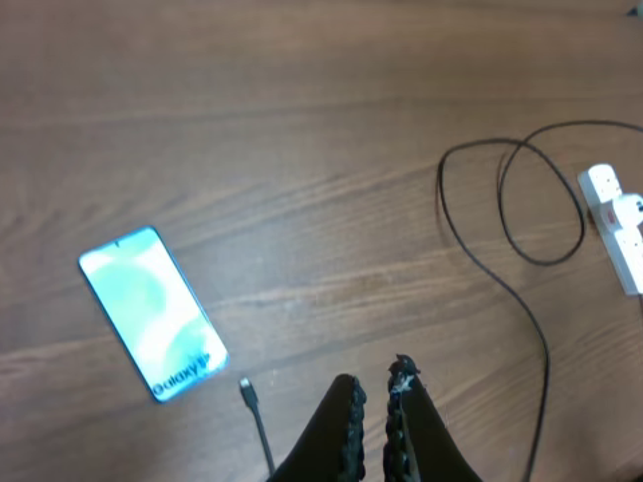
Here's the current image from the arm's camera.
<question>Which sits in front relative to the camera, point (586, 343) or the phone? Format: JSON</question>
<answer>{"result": "phone"}</answer>
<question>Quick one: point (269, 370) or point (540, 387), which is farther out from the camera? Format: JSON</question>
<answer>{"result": "point (540, 387)"}</answer>
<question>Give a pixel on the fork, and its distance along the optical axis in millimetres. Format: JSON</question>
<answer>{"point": null, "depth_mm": null}</answer>
